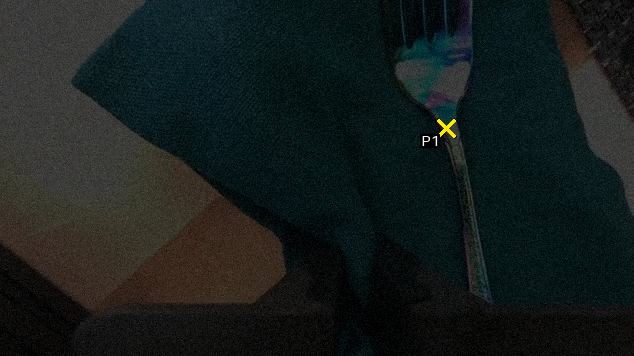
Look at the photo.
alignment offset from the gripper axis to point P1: Right 3 cm, up 4 cm
